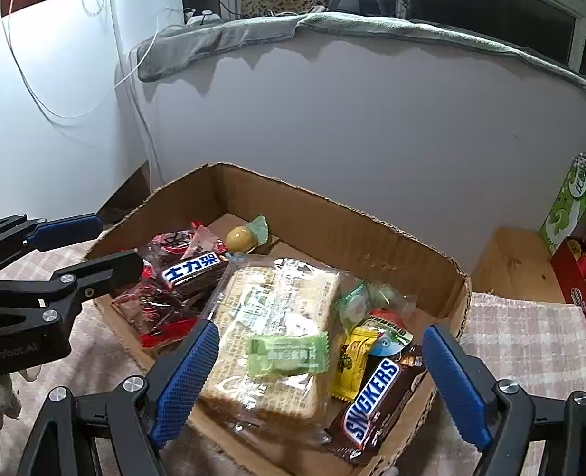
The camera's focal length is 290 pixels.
> Of the cracker pack seen at 279,326 and the spot at pixel 178,366, which one is farther from the camera?
I think the cracker pack seen at 279,326.
> Where along the depth axis is the green candy seen at 288,355, counting from the camera?
15.7 centimetres or so.
> What's the camera depth reading for the blue Chinese label seen at 196,269?
Maybe 21.2 centimetres.
> In terms of distance to the camera, which is greater: the jelly cup seen at 243,236 or the yellow packet seen at 355,359?
I'd go with the jelly cup.
> Of the spot at pixel 300,55 and the checked cloth seen at 531,336, which has the smaller depth?
That's the checked cloth seen at 531,336.
> Looking at this photo, what's the depth of the open cardboard box seen at 317,198?
22.8 centimetres.
> Where along the depth axis is the spot at pixel 418,347, counting from the camera?
It's roughly 16.2 centimetres from the lens.
> Give me the range from the camera to the spot at pixel 458,297.
I'd estimate 17.2 centimetres.
